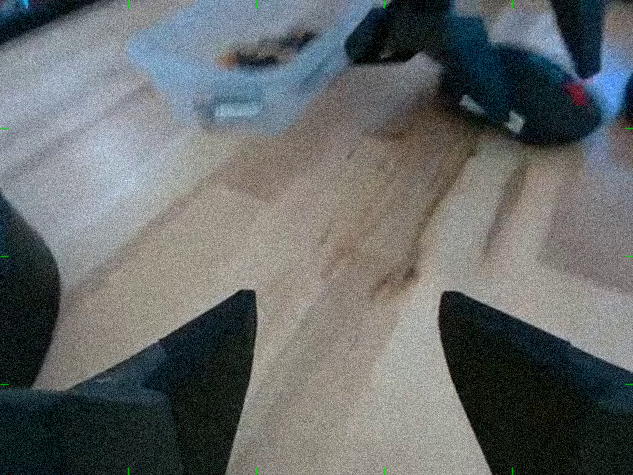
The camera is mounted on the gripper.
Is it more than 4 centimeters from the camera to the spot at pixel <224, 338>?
Yes.
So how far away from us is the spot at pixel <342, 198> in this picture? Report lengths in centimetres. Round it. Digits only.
25
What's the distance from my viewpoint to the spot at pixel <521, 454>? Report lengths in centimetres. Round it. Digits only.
7
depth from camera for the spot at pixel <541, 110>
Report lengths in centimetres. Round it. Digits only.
26
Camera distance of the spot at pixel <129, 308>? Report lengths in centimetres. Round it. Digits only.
20
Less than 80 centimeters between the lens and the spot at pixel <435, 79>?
Yes.
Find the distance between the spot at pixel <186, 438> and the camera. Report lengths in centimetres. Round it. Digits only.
6
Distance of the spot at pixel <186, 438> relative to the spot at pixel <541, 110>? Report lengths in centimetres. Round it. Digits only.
27
